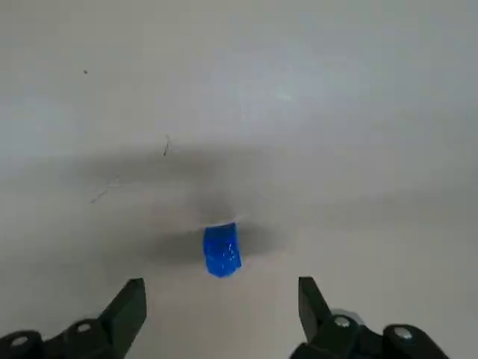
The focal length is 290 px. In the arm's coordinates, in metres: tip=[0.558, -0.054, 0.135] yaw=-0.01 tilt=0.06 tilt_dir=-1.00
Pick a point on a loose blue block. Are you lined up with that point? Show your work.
Loose blue block: pixel (221, 250)
Spot straight below the gripper: (227, 213)
Error right in the picture ≈ -0.005 m
Error up in the picture ≈ -0.020 m
Picture right, in the arm's axes = (cos(yaw), sin(yaw)) = (cos(-0.01), sin(-0.01)) = (1.000, -0.010)
Picture up, in the arm's axes = (-sin(yaw), cos(yaw)) = (0.010, 1.000)
Move = error right × picture right + error up × picture up = -0.005 × (1.000, -0.010) + (-0.020) × (0.010, 1.000) = (-0.005, -0.020) m
Target = tip + move = (0.558, -0.054) + (-0.005, -0.020) = (0.553, -0.074) m
Distance to move = √((-0.005)² + (-0.020)²) = 0.021 m
Lined up (within 0.02 m)? 0.021 ≥ 0.02, so no
